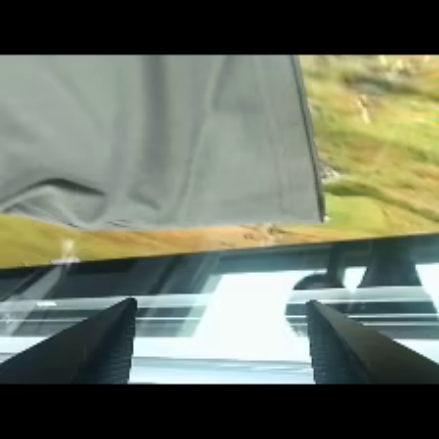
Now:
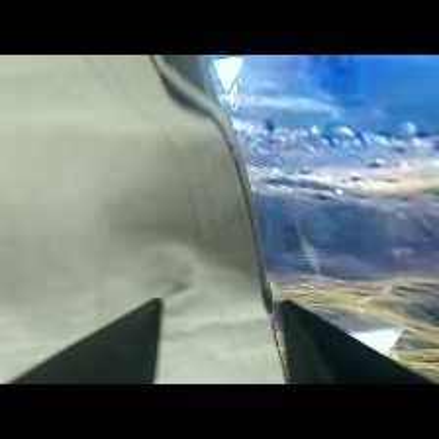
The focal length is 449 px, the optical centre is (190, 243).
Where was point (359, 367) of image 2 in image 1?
on the gripper
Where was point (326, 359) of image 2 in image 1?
on the gripper
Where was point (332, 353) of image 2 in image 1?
on the gripper
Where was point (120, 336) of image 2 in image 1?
on the gripper
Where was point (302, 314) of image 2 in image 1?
on the gripper
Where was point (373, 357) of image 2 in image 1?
on the gripper
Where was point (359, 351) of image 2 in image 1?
on the gripper
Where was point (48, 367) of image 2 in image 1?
on the gripper
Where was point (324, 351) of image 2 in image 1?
on the gripper
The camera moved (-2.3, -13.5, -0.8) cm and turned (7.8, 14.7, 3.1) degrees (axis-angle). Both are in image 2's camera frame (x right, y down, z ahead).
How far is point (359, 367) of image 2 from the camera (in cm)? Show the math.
Match in image 1: it moves with the camera, so can't triangulate
Estimated depth ≈ 11.0 cm
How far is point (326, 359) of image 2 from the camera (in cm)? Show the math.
Match in image 1: it moves with the camera, so can't triangulate
Estimated depth ≈ 12.4 cm
